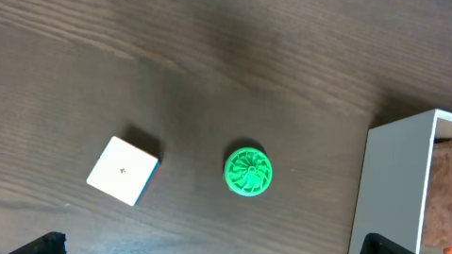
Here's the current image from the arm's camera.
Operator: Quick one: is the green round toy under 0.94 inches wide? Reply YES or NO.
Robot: NO
